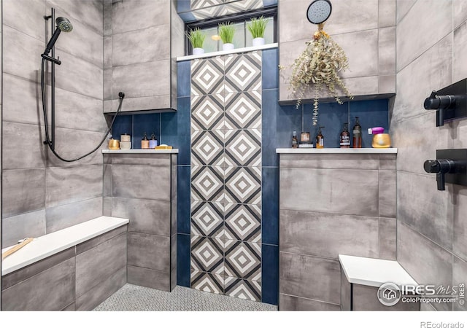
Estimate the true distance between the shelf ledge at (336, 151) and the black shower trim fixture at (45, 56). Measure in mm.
1739 mm
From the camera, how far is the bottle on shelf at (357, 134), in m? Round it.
1.52 m
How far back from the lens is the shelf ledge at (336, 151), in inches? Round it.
58 in
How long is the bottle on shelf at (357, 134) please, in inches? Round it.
7 in
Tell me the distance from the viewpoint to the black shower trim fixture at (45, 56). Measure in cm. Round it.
152 cm
